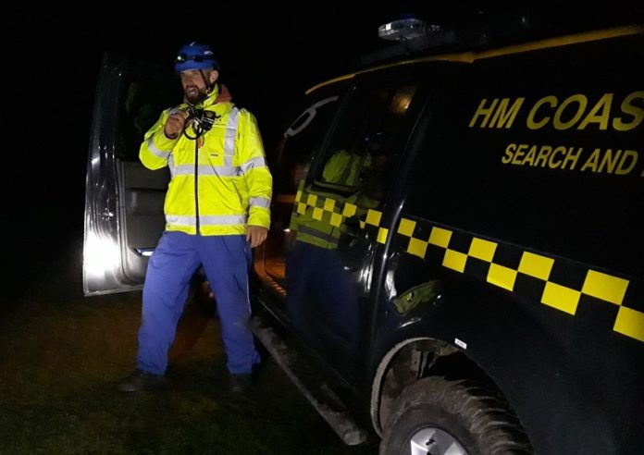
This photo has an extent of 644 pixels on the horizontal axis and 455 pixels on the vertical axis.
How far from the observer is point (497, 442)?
5.24 feet

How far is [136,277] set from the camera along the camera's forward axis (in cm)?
375

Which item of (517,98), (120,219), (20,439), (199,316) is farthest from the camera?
(199,316)

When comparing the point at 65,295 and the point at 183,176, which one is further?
the point at 65,295

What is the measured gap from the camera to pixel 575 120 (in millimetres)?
1562

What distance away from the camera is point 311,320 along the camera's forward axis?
2727mm

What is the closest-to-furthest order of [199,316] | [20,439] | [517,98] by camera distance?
[517,98]
[20,439]
[199,316]

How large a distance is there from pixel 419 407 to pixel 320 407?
2.47ft

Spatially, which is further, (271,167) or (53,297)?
(53,297)

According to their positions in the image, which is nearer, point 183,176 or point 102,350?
point 183,176

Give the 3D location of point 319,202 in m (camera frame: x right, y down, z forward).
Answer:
(-0.01, -0.13, 2.74)

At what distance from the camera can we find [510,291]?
1601 millimetres

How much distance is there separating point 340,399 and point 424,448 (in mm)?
761

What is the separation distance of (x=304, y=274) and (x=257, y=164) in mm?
706

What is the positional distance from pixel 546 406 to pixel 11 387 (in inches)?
116

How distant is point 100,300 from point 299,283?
8.57 ft

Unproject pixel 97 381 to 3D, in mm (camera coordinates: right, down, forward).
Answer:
(-1330, 913, 3287)

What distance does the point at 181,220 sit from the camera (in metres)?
3.05

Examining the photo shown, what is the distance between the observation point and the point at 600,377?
4.37 feet

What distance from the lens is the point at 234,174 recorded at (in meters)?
3.09

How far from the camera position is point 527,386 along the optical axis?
59.4 inches

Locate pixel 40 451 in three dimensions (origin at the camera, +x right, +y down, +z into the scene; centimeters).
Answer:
(-132, 105, 259)

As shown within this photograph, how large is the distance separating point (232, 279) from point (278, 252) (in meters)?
1.21
